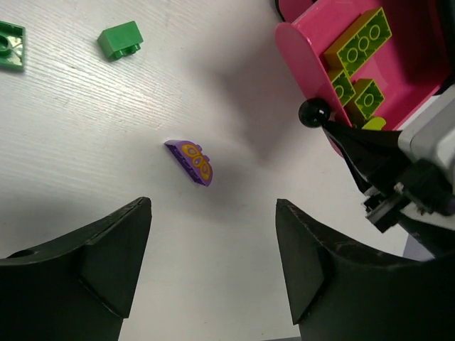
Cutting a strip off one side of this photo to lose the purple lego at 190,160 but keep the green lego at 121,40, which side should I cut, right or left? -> right
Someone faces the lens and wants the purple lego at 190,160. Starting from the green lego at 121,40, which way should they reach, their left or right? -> left
